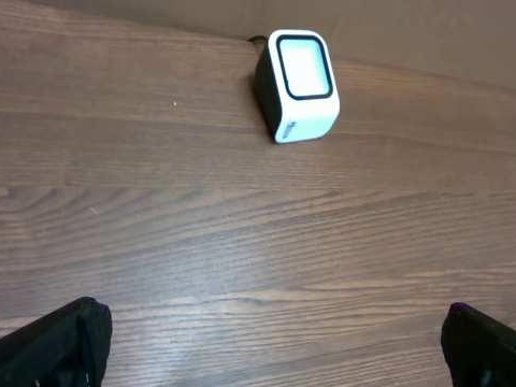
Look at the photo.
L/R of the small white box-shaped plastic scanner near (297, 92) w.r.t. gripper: right
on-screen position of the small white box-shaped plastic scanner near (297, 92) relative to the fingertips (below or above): above
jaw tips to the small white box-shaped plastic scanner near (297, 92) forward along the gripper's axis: 37.1 cm
